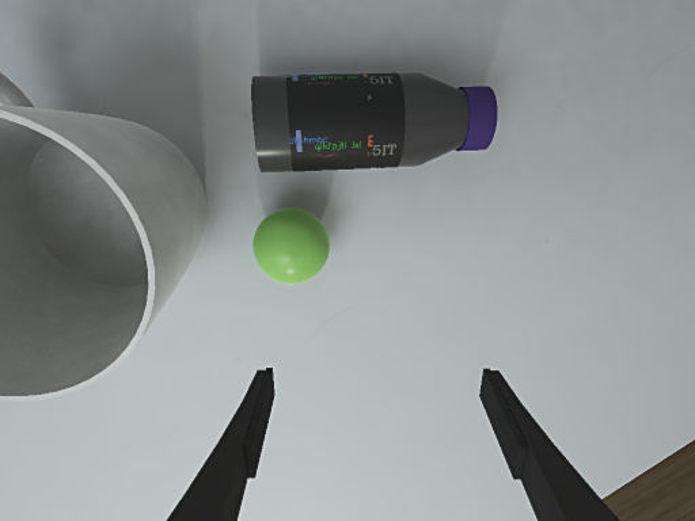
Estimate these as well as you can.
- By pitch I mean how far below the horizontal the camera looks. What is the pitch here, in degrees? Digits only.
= 71
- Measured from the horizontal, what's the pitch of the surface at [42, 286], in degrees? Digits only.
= 87
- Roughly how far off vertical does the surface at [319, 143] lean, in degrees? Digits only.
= 69
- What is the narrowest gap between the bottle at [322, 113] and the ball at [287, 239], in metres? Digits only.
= 0.019
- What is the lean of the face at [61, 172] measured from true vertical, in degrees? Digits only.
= 90
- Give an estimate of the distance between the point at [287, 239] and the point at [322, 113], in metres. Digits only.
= 0.060
